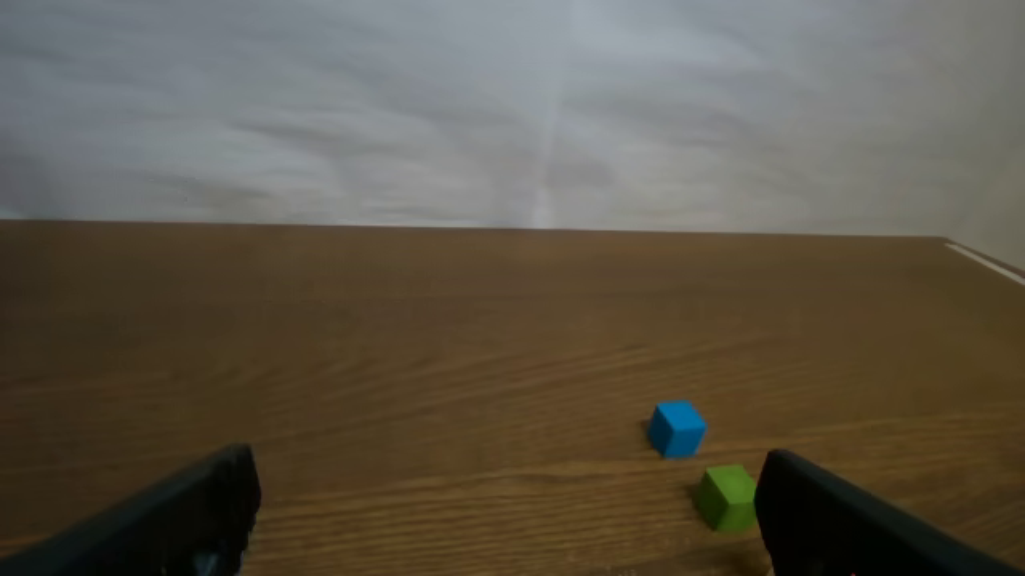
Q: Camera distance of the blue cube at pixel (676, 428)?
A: 34.9 cm
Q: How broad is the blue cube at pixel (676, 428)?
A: 4.0 cm
